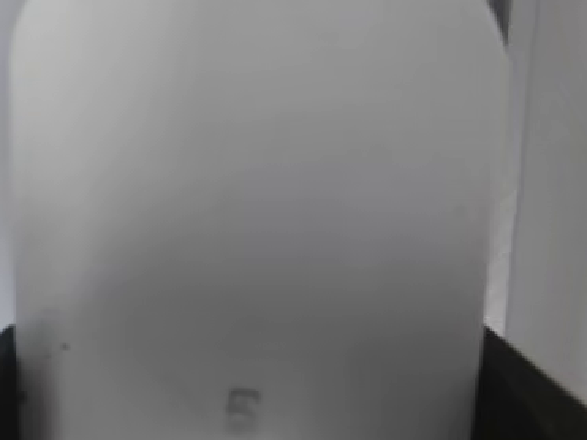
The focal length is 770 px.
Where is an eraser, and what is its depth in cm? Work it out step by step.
Location: (252, 257)
Endpoints: (16, 280), (484, 280)
Span in pixels = 484 - 16 = 468 px
Real span ≈ 5.8 cm
Depth = focal length × real span / span in pixels = 770 × 5.8 / 468 = 9.5 cm
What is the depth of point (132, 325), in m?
0.097
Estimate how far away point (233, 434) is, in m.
0.099
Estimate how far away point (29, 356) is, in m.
0.102
